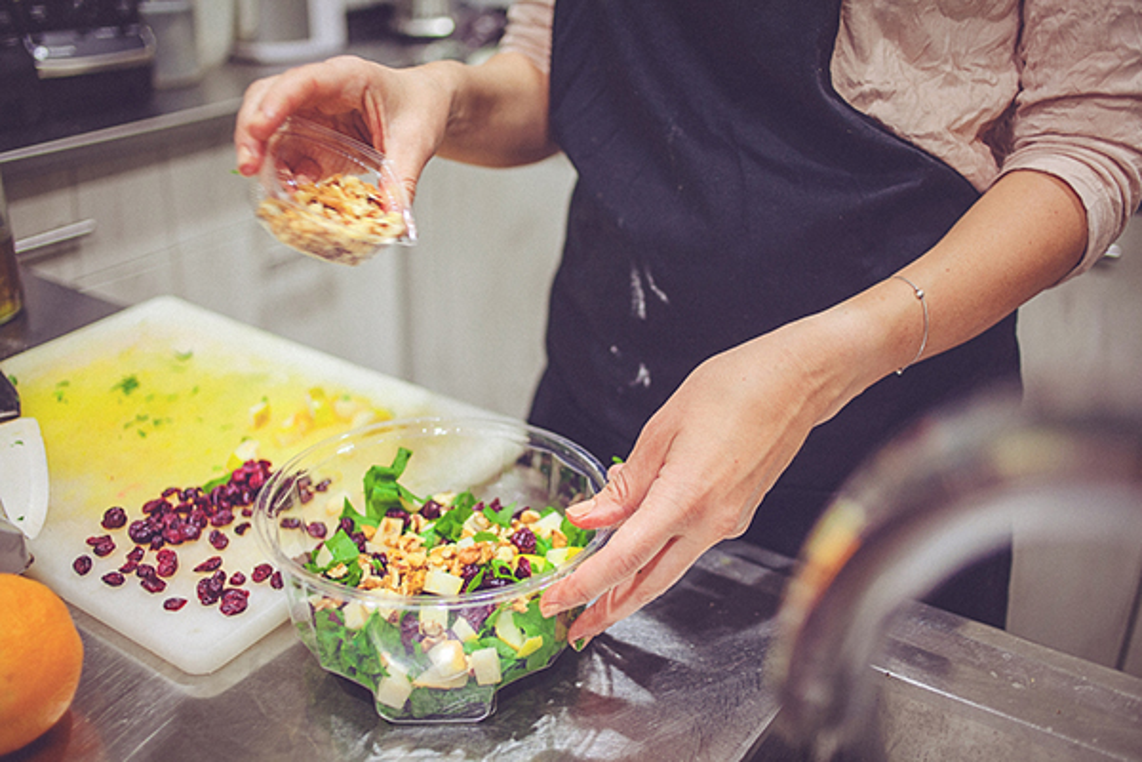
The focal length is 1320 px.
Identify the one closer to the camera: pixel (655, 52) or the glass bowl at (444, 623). Looks like the glass bowl at (444, 623).
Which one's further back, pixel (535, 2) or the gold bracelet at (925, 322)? It would be pixel (535, 2).
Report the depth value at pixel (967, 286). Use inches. 26.2 inches from the camera.
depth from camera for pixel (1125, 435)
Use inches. The camera is 17.1 inches from pixel (1125, 435).
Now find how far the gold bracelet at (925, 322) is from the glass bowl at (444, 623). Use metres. The distance is about 0.279 metres.
